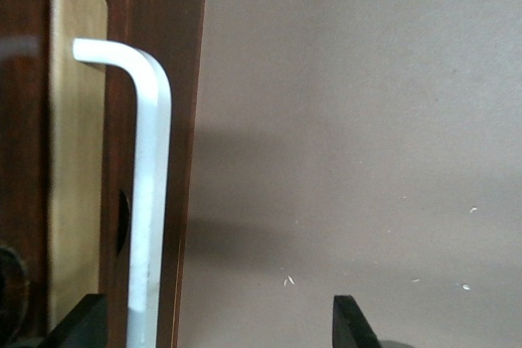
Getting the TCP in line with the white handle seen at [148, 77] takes 2 cm to the left and 10 cm up.
